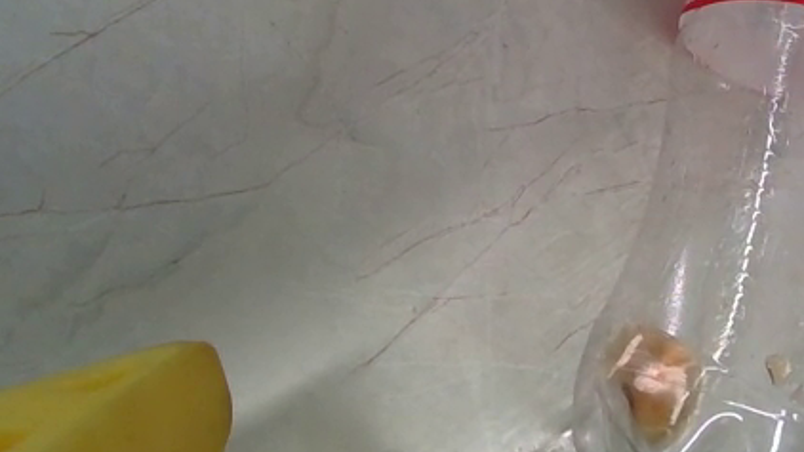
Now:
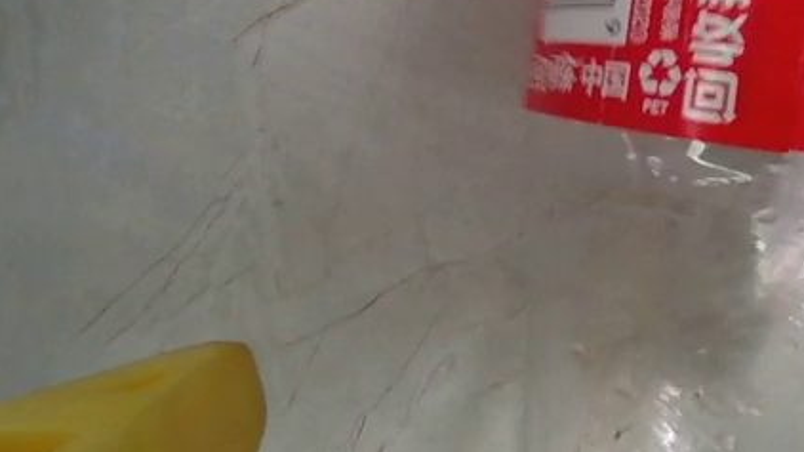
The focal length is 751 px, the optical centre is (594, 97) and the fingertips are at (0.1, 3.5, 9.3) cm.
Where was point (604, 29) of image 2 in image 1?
out of view
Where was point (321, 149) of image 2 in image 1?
[534, 23]
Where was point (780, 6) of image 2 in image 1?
out of view
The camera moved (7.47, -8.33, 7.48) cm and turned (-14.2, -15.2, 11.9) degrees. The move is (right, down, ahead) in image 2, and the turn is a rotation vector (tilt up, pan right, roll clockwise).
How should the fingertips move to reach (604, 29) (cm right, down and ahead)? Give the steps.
In image 1: out of view, so can't triangulate
Depth ≈ 8.5 cm
Right of the camera = (x − centre x) × depth ÷ focal length = (604 − 594) × 8.5 ÷ 751 = 0.1 cm
Down from the camera = (y − centre y) × depth ÷ focal length = (29 − 97) × 8.5 ÷ 751 = -0.8 cm
From the fingertips = (right, down, depth) − fingertips = (0.1, -0.8, 8.5) − (0.1, 3.5, 9.3) = (0.0, -4.3, -0.8) cm
Between the fingers? no
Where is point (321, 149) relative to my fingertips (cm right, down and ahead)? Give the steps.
In image 1: (534, 23)
Lens distortion: small
Corrected for the turn = (534, 23) rotated by (14.2, 15.2, -11.9) degrees = (701, -182)
Disparity in x = 701 − 321 = 380 px
Pixels from centre = 701 − 594 = 107 px
Depth = (focal length × move right − pixels from centre × move ahead) ÷ disparity = (751 × 7.47 − 107 × 7.48) ÷ 380 = (5609.97 − 800.36) ÷ 380 = 4809.61 ÷ 380 = 12.7 cm
Right of the camera = (x − centre x) × depth ÷ focal length = (321 − 594) × 12.7 ÷ 751 = -4.6 cm
Down from the camera = (y − centre y) × depth ÷ focal length = (149 − 97) × 12.7 ÷ 751 = 0.9 cm
From the fingertips = (right, down, depth) − fingertips = (-4.6, 0.9, 12.7) − (0.1, 3.5, 9.3) = (-4.7, -2.6, 3.4) cm
Between the fingers? no
